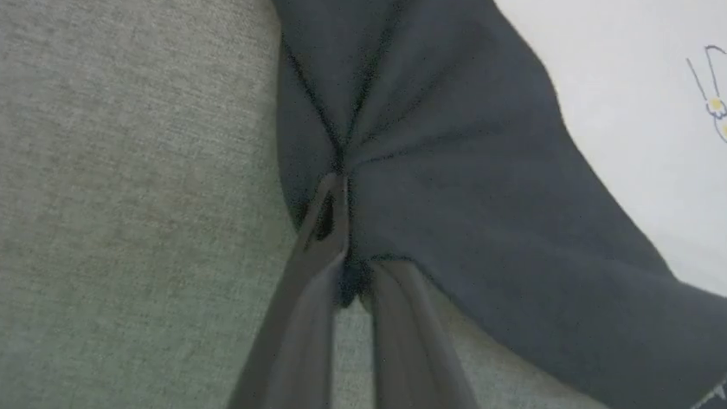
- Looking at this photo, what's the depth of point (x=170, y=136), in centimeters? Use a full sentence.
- From where the picture was taken, point (x=170, y=136) is about 12.4 centimeters away.
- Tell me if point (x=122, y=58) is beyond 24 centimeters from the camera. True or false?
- False.
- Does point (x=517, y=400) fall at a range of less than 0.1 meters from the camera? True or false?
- False.
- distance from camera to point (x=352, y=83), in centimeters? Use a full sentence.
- Point (x=352, y=83) sits 14.3 centimeters from the camera.
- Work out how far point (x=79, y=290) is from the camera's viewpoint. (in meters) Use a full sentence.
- Along the camera's viewing axis, point (x=79, y=290) is 0.114 meters out.
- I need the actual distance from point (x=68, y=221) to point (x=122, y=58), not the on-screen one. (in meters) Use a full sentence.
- Point (x=68, y=221) and point (x=122, y=58) are 0.050 meters apart.
